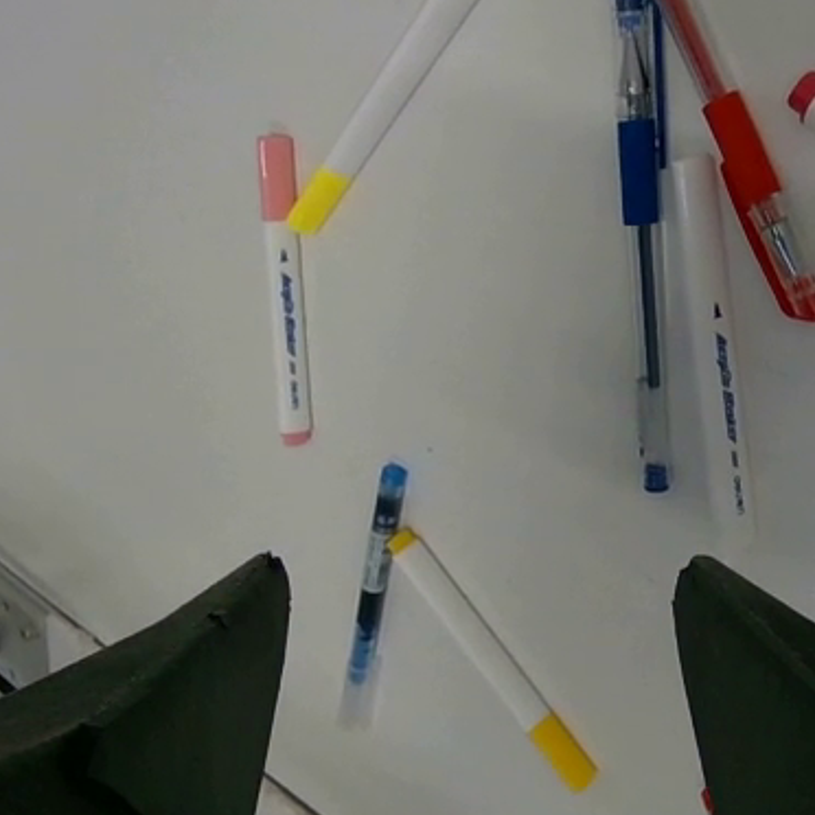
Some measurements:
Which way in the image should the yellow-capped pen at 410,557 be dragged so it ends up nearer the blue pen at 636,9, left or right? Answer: right
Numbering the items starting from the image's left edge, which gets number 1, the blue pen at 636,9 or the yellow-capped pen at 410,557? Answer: the yellow-capped pen
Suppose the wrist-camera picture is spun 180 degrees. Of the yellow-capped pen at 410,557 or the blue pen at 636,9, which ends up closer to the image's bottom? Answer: the blue pen
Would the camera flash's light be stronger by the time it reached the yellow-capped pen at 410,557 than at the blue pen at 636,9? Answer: no
